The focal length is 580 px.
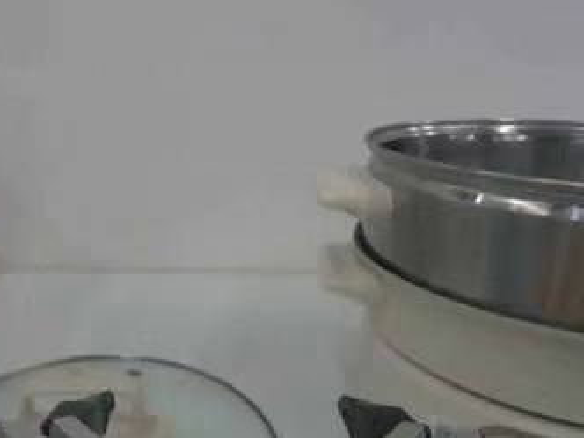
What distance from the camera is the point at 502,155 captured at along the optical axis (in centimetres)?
50.9

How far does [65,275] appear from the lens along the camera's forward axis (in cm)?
70.3

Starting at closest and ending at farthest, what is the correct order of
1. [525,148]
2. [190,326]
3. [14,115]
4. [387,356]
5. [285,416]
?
[387,356], [285,416], [525,148], [190,326], [14,115]

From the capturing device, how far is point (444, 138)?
0.49 m

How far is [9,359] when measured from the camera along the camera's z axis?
508 mm

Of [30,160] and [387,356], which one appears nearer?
[387,356]

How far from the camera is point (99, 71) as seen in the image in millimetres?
659

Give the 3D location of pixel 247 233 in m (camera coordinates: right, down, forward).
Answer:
(-0.059, 0.018, 0.730)

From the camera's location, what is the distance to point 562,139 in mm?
512

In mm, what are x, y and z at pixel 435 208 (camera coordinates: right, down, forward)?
(78, -5, 338)

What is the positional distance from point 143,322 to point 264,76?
1.027ft

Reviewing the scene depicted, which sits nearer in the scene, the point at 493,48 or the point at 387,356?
the point at 387,356

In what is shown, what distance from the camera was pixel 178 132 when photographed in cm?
68.8

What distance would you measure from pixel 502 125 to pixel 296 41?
0.27 metres

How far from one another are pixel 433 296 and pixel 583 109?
49.1 centimetres

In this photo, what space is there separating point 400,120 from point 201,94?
9.27 inches

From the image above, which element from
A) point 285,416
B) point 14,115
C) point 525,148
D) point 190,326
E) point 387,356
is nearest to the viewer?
point 387,356

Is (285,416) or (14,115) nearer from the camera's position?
(285,416)

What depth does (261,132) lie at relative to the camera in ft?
2.30

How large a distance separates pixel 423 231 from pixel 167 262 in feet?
1.47

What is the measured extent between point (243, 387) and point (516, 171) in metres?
0.29

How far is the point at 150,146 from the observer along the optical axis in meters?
0.69

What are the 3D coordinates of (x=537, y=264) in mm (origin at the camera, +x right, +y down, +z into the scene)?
(119, 23, 303)
